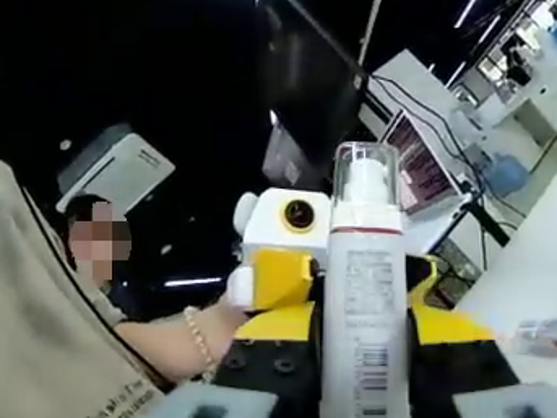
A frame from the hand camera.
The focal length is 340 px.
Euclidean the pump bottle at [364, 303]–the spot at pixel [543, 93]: 312 centimetres.
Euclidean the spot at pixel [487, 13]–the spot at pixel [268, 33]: 566 centimetres.
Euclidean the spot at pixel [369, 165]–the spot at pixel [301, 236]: 12 centimetres.
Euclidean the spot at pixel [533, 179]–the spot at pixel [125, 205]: 405 centimetres.
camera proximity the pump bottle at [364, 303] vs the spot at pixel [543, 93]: The pump bottle at [364, 303].
